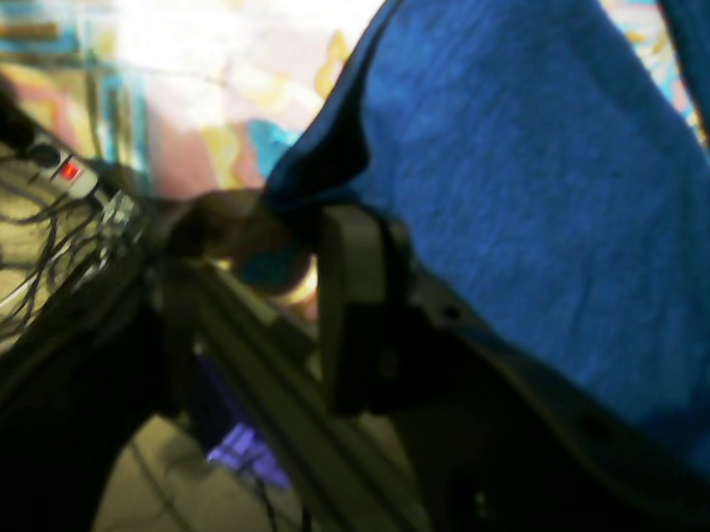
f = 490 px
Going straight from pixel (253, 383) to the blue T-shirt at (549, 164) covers 28.4 cm.
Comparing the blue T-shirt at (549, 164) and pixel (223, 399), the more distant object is pixel (223, 399).
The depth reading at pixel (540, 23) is 13.6 cm.
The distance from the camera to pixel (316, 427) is 35.4 cm.
